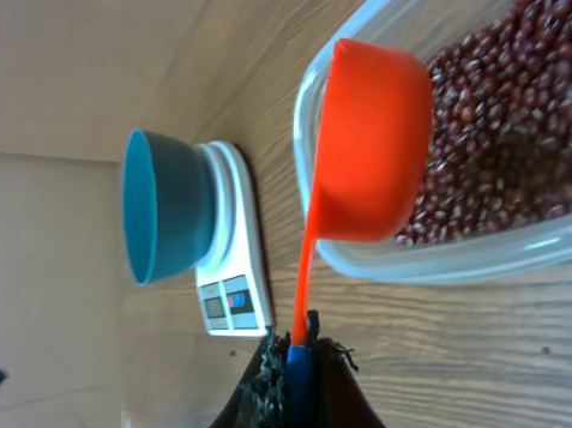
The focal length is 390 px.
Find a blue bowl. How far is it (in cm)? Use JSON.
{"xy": [167, 192], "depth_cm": 35.3}
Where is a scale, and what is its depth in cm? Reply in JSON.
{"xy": [232, 285], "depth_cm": 41.3}
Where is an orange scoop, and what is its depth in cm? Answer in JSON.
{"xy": [378, 97], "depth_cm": 10.1}
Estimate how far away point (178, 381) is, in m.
0.65
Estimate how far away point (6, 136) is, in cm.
84.9
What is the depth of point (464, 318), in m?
0.21
